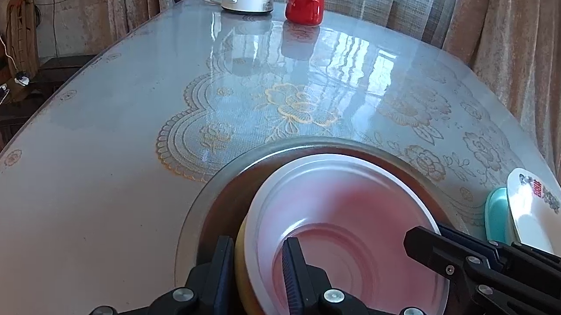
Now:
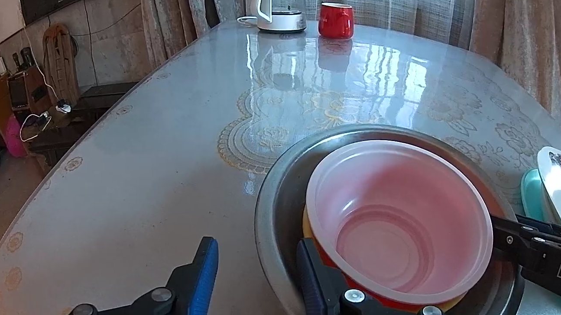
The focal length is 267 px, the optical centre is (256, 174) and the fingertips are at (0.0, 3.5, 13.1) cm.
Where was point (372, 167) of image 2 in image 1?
[322, 185]
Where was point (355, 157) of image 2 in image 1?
[306, 173]
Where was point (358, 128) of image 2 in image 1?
[311, 141]
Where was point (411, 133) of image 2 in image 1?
[367, 149]
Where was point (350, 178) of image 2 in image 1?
[298, 195]
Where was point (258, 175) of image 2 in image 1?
[195, 183]
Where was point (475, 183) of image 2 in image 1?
[430, 206]
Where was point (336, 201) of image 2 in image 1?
[280, 218]
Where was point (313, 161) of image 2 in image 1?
[260, 175]
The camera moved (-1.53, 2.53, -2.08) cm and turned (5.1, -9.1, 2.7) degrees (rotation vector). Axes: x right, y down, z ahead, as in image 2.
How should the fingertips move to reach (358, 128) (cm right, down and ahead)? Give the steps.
In image 1: (311, 141)
Lens distortion: too large to triangulate
Depth by eye ~ 19.0 cm
Right of the camera ~ 7.7 cm
Down from the camera ~ -3.5 cm
Offset = (right, down, depth) - fingertips = (7.7, -3.5, 19.0) - (0.0, 3.5, 13.1) = (7.7, -7.0, 5.9) cm
Is that point where the fingertips would close? no
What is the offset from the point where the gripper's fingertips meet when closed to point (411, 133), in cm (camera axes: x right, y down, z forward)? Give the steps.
In image 1: (367, 149)
Lens distortion: too large to triangulate
Depth by eye ~ 18.3 cm
Right of the camera ~ 12.2 cm
Down from the camera ~ -3.2 cm
Offset = (right, down, depth) - fingertips = (12.2, -3.2, 18.3) - (0.0, 3.5, 13.1) = (12.2, -6.7, 5.2) cm
Is that point where the fingertips would close? no
